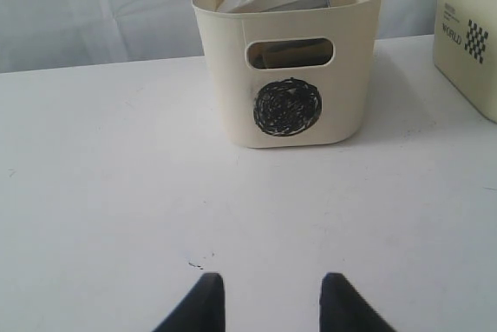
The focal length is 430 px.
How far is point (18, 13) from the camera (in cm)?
65.2
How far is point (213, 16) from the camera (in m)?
0.327
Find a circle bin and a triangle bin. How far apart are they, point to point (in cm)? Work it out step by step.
Circle bin: at (285, 86), depth: about 36.3 cm
Triangle bin: at (493, 60), depth: about 38.3 cm
Difference across the image: about 18.8 cm
Depth difference = 38.3 - 36.3 = 2.0 cm
Straight-line distance = sqrt(difference across the image^2 + depth difference^2) = sqrt(18.8^2 + 2.0^2) = 18.9 cm
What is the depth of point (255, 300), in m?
0.274
